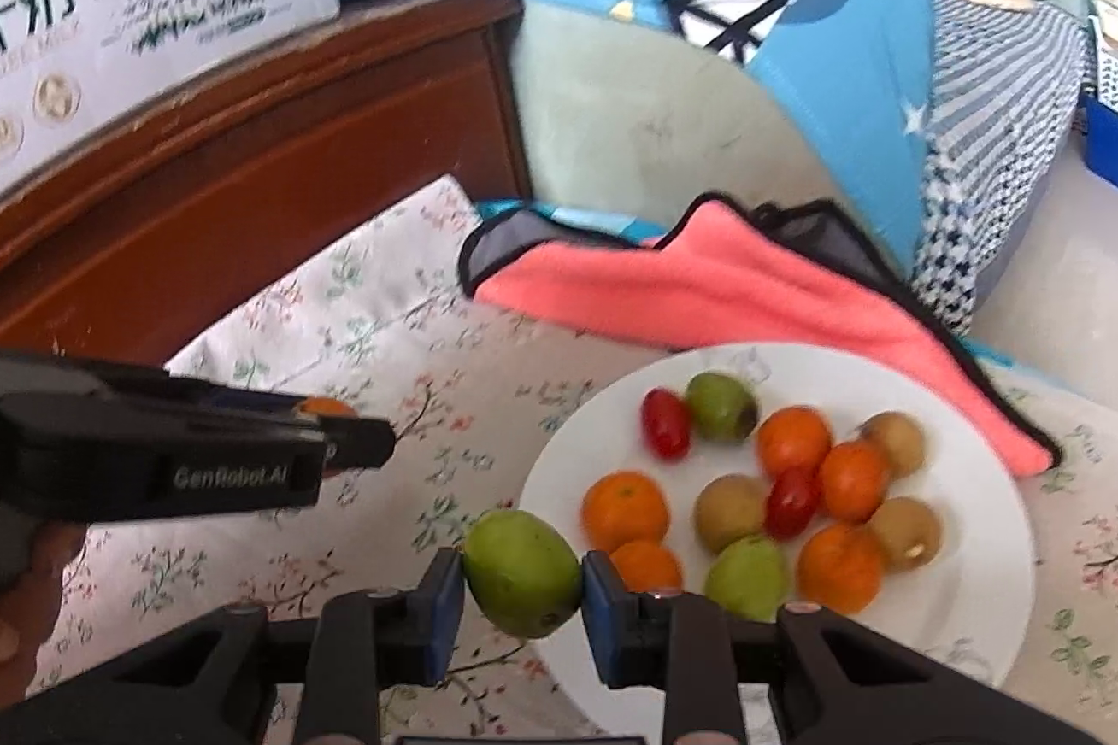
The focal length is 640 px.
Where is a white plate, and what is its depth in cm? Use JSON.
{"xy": [962, 609], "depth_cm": 17.6}
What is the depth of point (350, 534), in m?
0.270
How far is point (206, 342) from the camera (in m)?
0.358
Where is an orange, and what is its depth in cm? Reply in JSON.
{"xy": [624, 509], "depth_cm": 22.0}
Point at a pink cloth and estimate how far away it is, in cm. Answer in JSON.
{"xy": [720, 281], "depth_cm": 30.9}
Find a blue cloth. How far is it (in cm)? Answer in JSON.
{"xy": [843, 61], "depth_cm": 26.3}
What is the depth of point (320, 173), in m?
0.385
